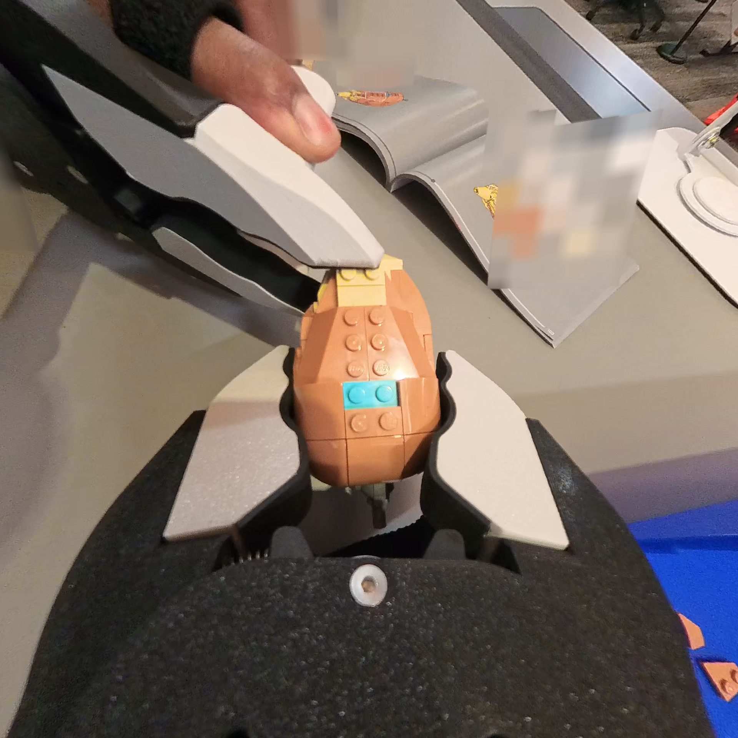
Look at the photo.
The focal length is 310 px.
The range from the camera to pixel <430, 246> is 242 millimetres.
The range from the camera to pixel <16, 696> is 120 millimetres.
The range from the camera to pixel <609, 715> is 39 millimetres.
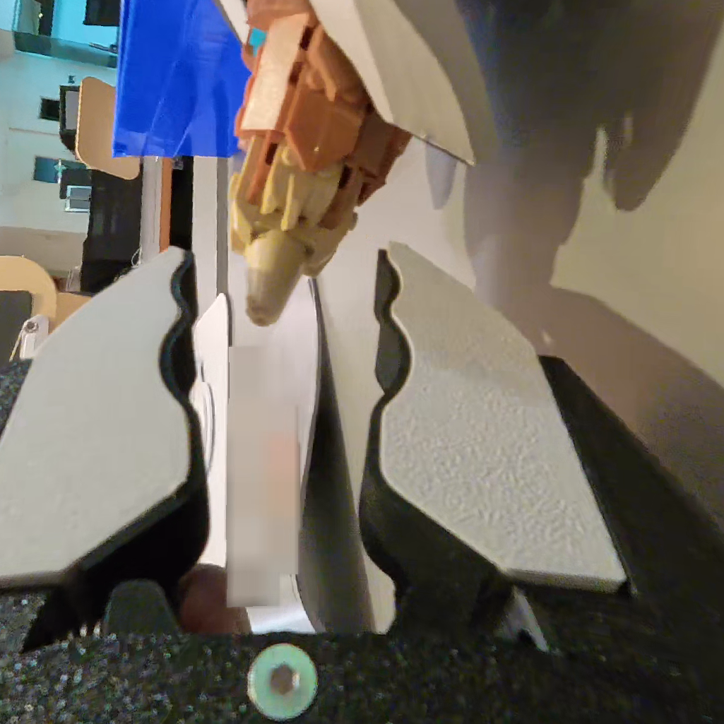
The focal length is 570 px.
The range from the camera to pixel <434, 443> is 82 millimetres.
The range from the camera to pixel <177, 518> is 71 millimetres.
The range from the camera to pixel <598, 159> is 138 millimetres.
